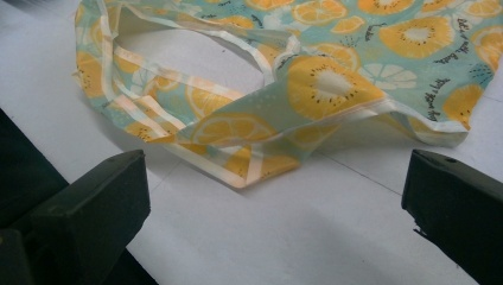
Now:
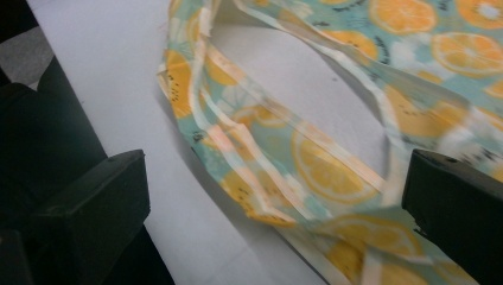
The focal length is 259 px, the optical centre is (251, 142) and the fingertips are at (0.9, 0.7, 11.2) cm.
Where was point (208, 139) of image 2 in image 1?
[114, 104]
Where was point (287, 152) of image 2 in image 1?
[186, 105]
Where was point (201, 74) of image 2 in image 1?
[111, 68]
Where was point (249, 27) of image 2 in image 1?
[154, 32]
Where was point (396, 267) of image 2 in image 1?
[273, 157]
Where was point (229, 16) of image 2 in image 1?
[136, 27]
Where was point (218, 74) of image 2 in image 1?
[126, 65]
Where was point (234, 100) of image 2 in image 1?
[140, 80]
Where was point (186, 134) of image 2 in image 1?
[96, 105]
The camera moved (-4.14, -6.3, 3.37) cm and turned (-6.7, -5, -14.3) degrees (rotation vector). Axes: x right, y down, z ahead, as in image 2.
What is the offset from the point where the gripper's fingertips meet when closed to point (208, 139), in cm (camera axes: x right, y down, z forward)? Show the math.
Match in image 1: (114, 104)
Lens distortion: small
With the camera's turn undone = (114, 104) rotated by (6.7, 5, 14.3) degrees = (155, 45)
Disparity in y = 45 - 139 = -94 px
Pixels from centre = 45 - 142 = -97 px
Depth = (focal length · move down - pixels from centre · move ahead) / disparity = (259 · (-6.3) - (-97) · 3.37) / (-94) = (-1631.7 - (-326.89)) / (-94) = -1304.81 / (-94) = 13.9 cm
Right of the camera = (x - centre x) · depth / focal length = (208 - 251) · 13.9 / 259 = -2.3 cm
Down from the camera = (y - centre y) · depth / focal length = (139 - 142) · 13.9 / 259 = -0.2 cm
Offset = (right, down, depth) - fingertips = (-2.3, -0.2, 13.9) - (0.9, 0.7, 11.2) = (-3.2, -0.9, 2.7) cm
Between the fingers? no
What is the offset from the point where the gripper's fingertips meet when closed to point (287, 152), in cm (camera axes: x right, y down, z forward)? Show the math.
Match in image 1: (186, 105)
Lens distortion: small
With the camera's turn undone = (186, 105) rotated by (6.7, 5, 14.3) degrees = (223, 62)
Disparity in y = 62 - 152 = -90 px
Pixels from centre = 62 - 142 = -80 px
Depth = (focal length · move down - pixels from centre · move ahead) / disparity = (259 · (-6.3) - (-80) · 3.37) / (-90) = (-1631.7 - (-269.6)) / (-90) = -1362.1 / (-90) = 15.1 cm
Right of the camera = (x - centre x) · depth / focal length = (287 - 251) · 15.1 / 259 = 2.1 cm
Down from the camera = (y - centre y) · depth / focal length = (152 - 142) · 15.1 / 259 = 0.6 cm
Offset = (right, down, depth) - fingertips = (2.1, 0.6, 15.1) - (0.9, 0.7, 11.2) = (1.2, -0.1, 3.9) cm
Between the fingers? no
